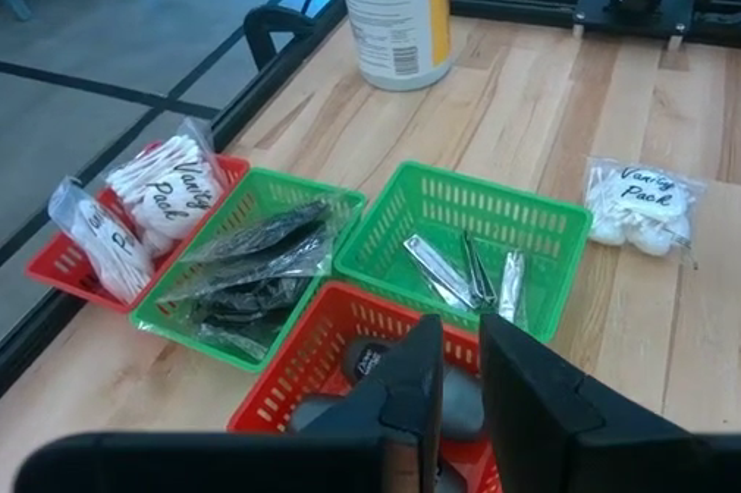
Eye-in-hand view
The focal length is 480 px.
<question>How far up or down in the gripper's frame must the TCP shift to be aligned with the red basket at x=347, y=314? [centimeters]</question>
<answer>Down by 10.0 centimeters</answer>
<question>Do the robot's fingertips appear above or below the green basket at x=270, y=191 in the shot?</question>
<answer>Below</answer>
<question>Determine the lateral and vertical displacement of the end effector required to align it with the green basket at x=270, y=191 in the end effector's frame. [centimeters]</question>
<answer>Left by 13.9 centimeters, down by 3.6 centimeters</answer>
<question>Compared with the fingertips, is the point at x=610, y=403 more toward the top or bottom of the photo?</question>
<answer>Bottom</answer>
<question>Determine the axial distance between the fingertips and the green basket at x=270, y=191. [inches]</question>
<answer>About 11.5 inches</answer>
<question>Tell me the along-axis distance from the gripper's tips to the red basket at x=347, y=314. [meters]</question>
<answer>About 0.196 meters</answer>
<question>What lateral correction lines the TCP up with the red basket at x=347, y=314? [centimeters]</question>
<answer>Left by 6.3 centimeters</answer>
